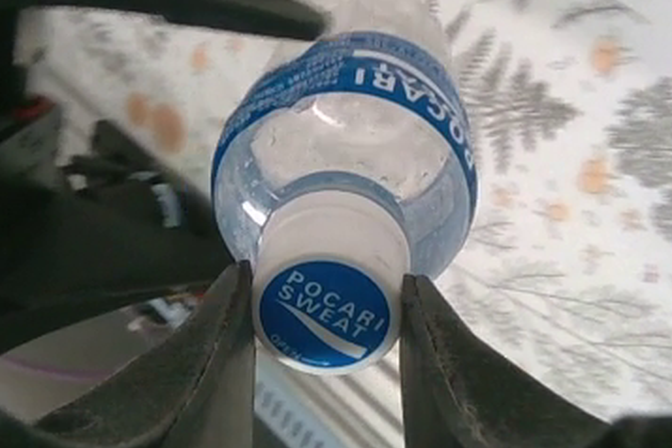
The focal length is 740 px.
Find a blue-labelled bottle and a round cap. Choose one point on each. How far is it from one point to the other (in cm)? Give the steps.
Blue-labelled bottle: at (345, 172), depth ≈ 15.6 cm
Round cap: at (332, 258), depth ≈ 13.0 cm
Gap in the image plane ≈ 1.6 cm
Depth gap = 15.6 − 13.0 = 2.6 cm
Straight-line distance = √(gap in the image plane² + depth gap²) = √(1.6² + 2.6²) = 3.1 cm
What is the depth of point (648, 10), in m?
0.334
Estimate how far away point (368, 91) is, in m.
0.161
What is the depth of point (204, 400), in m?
0.082
